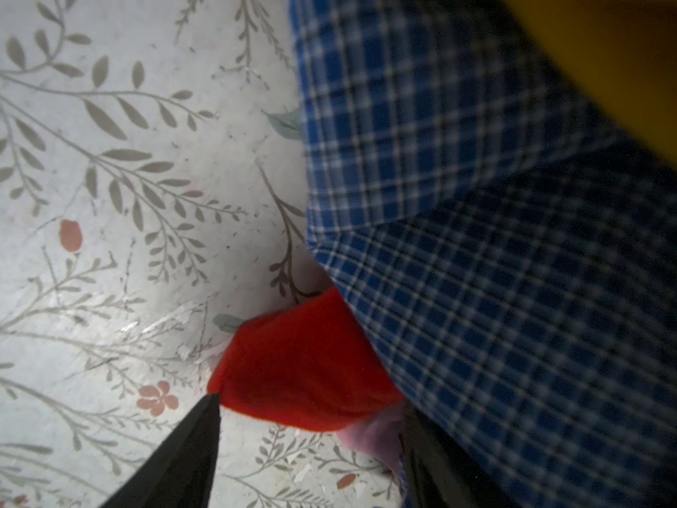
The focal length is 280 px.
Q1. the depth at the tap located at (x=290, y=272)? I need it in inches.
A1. can't see any tap

Q2. Does this frame include the cloth? Return a boolean.
A2. true

